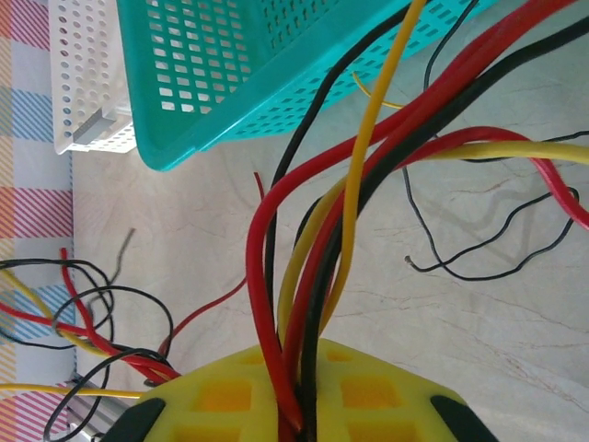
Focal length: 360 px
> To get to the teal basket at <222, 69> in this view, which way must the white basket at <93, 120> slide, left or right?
right
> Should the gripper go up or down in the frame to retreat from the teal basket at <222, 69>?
down
